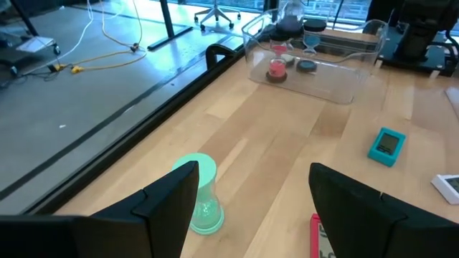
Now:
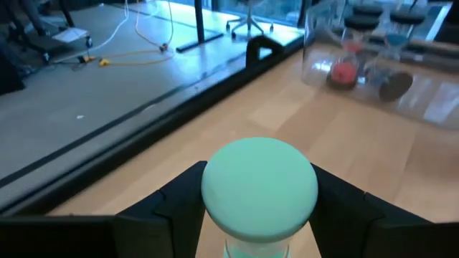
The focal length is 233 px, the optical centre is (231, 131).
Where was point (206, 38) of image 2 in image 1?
[175, 33]
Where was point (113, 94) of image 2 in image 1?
[92, 100]
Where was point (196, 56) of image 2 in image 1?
[168, 53]
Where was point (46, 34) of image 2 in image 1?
[9, 45]
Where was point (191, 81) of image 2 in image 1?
[167, 78]
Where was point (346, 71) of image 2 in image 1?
[277, 68]
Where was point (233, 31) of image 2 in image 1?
[202, 23]
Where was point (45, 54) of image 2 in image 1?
[12, 67]
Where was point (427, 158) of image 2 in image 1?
[325, 125]
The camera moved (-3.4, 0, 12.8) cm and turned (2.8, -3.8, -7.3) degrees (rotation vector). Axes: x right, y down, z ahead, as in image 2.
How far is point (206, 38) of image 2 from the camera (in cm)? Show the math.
Same point in image 1: (175, 33)
Lens distortion: small
With the camera's turn undone = (175, 33) rotated by (-2.8, 3.8, 7.3) degrees = (204, 42)
Parallax in y = 42 - 38 = 4 px, too small to triangulate
Depth ≈ 299.7 cm
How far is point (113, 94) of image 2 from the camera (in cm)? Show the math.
Same point in image 1: (92, 100)
Lens distortion: small
With the camera's turn undone = (92, 100) rotated by (-2.8, 3.8, 7.3) degrees = (117, 97)
Parallax in x = 117 - 113 = 4 px, too small to triangulate
Depth ≈ 198.1 cm
